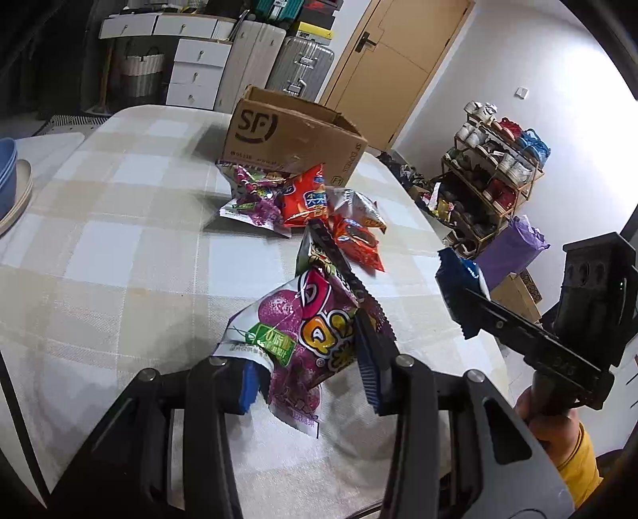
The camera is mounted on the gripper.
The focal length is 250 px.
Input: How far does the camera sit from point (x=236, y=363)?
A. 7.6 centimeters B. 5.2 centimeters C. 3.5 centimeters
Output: A.
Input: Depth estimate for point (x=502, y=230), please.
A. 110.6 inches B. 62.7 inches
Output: B.
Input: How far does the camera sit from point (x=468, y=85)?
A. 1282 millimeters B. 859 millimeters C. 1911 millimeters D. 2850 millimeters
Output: C.
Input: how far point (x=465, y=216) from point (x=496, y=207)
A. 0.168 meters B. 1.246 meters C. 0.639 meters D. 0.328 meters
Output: D.
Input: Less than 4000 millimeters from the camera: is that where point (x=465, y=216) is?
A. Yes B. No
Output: A.
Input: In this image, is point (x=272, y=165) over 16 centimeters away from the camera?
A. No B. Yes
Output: B.
